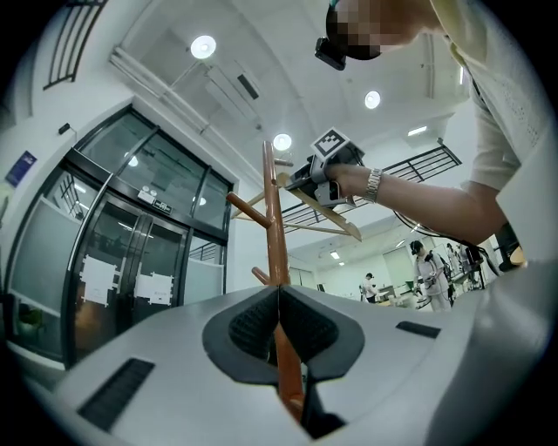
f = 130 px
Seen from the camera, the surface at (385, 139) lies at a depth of 368 cm.
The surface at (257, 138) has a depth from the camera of 405 cm.
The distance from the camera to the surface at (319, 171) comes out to 25 cm.
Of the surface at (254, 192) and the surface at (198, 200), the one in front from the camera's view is the surface at (198, 200).
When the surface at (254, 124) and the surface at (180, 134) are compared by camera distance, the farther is the surface at (254, 124).
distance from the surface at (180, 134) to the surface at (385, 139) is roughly 676 cm
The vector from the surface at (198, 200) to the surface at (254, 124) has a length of 295 cm.
